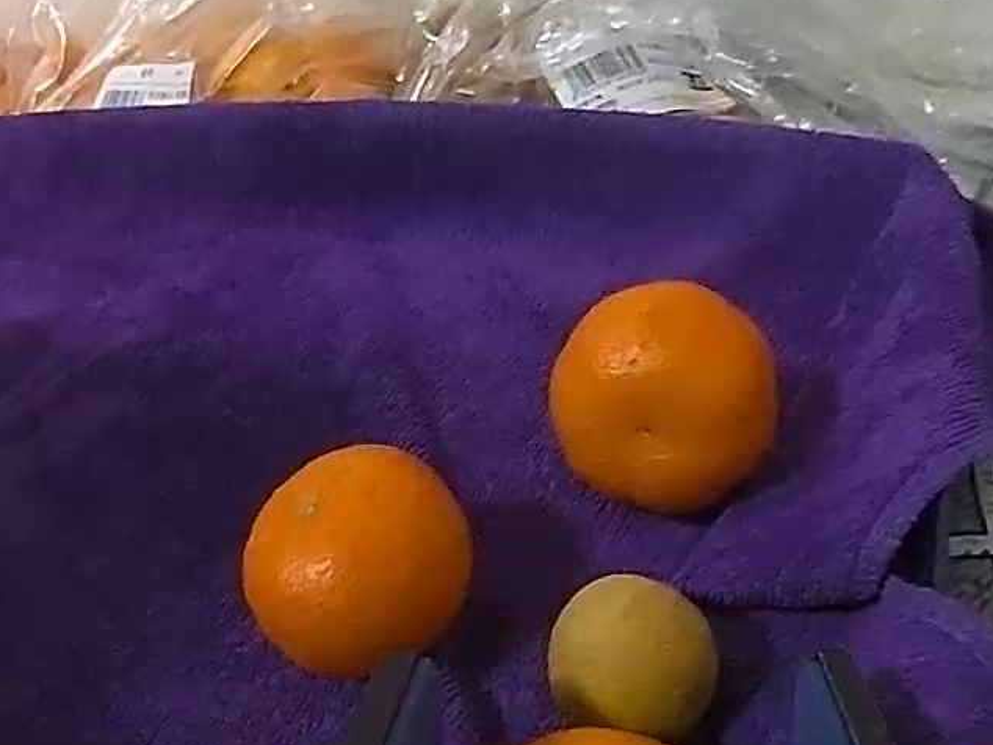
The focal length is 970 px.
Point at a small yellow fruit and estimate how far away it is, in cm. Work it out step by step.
Position in the image: (628, 653)
Opposite edges: (549, 639), (716, 669)
Size in pixels = sqrt((716 - 549)^2 + (669 - 639)^2) = 170 px
Real size: about 2.5 cm
Distance = focal length * real size / size in pixels = 970 * 2.5 / 170 = 14.3 cm
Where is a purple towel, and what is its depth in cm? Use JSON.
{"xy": [210, 293], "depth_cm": 25.0}
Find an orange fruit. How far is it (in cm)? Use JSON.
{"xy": [359, 554], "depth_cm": 14.6}
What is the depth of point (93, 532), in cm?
18.7
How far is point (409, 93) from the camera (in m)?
0.283
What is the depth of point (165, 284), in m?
0.255
